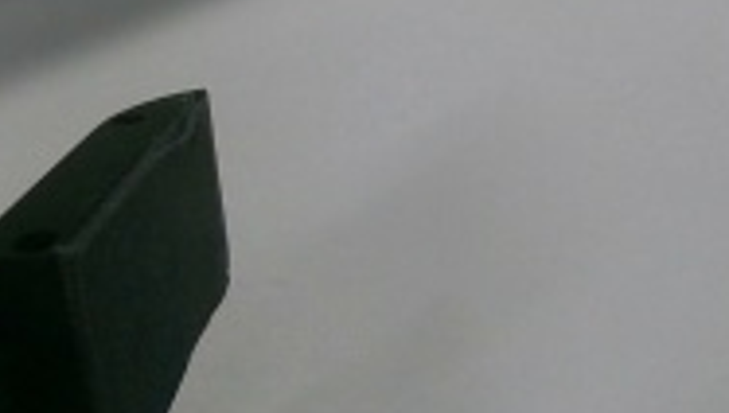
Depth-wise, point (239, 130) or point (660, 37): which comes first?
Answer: point (239, 130)
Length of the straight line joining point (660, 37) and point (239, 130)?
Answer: around 0.115 m
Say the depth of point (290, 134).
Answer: around 0.191 m
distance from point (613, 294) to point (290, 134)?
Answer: around 0.080 m
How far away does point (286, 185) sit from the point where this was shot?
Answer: around 0.185 m
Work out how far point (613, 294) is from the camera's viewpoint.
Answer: around 0.184 m
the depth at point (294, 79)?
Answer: around 0.197 m
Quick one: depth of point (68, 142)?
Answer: around 0.183 m
